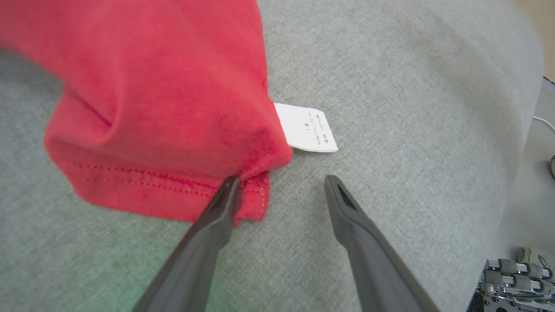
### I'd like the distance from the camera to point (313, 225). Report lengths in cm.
Around 9.3cm.

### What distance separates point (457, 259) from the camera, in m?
It's about 0.106m away.

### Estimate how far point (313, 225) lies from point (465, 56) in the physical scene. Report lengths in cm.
Somewhere around 19.2cm.

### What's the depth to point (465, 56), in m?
0.167m, roughly.

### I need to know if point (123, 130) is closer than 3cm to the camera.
no

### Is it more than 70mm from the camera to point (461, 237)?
yes

